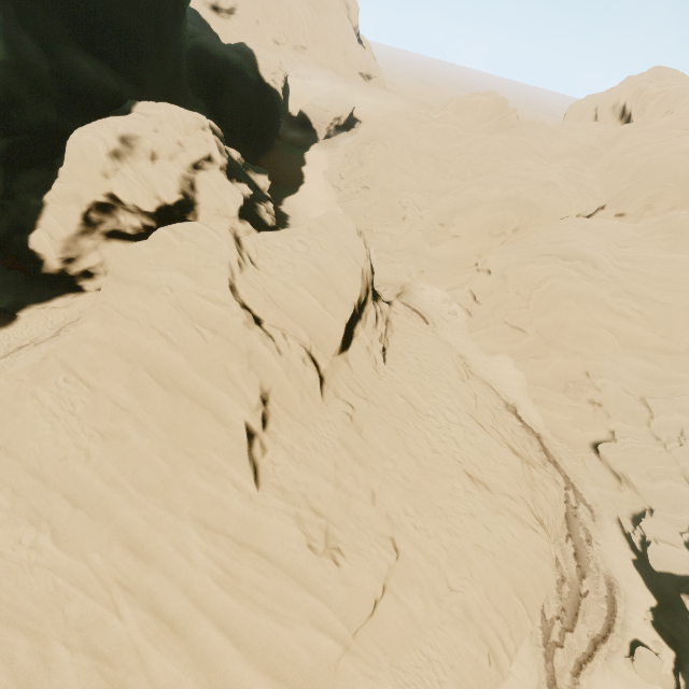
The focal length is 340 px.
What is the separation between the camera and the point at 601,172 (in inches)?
1353

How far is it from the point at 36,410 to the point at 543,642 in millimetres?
26000

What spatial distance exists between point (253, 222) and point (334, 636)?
101 ft

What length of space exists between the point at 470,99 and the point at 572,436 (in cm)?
3836

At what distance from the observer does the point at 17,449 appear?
11.2 meters

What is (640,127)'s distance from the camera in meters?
37.7

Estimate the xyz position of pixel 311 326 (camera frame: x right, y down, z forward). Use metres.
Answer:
(-1.45, -0.78, 15.20)

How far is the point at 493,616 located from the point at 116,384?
49.5 ft

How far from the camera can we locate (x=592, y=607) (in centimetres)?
1908

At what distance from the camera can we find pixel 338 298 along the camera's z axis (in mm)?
16562

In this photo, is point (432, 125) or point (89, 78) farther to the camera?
point (432, 125)

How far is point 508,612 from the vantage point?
38.4ft

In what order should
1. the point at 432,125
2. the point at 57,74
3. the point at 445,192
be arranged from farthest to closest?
the point at 432,125 → the point at 445,192 → the point at 57,74

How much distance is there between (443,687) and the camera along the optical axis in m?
9.78

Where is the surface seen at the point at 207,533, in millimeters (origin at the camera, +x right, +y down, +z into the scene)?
(-4121, 5673, 10344)

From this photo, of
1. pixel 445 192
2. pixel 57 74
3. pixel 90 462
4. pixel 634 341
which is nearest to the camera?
pixel 90 462

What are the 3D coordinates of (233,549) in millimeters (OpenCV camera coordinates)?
(-3280, 6037, 10141)

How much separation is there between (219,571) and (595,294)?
29.6m

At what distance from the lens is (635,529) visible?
20.1 meters

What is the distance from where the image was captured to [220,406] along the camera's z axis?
1182cm

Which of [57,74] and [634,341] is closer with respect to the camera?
[634,341]

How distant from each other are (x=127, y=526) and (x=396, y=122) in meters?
46.8

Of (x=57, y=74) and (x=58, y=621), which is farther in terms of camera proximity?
(x=57, y=74)
